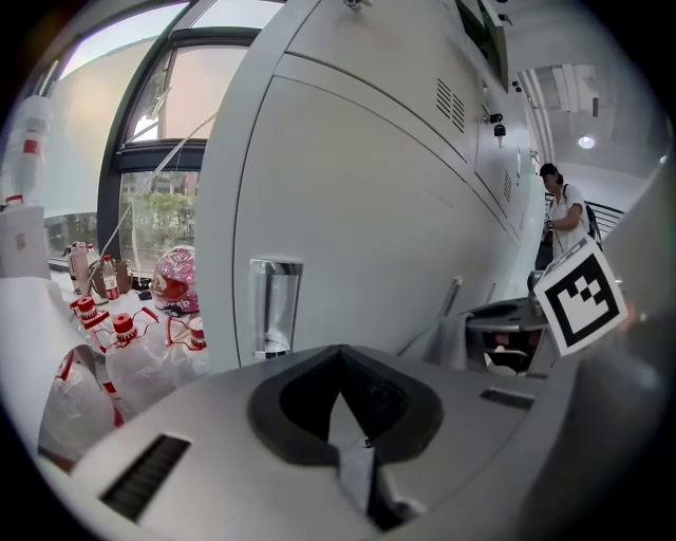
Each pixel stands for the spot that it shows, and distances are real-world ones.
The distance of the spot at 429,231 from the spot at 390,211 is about 6.8 centimetres.
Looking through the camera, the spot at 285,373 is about 6.6 centimetres away.
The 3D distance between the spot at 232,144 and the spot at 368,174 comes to 10.8 centimetres.
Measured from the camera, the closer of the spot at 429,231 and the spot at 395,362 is the spot at 395,362.
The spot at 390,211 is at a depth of 14.6 centimetres.
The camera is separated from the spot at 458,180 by 17.3 centimetres.
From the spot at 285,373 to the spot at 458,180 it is 28.0 centimetres.
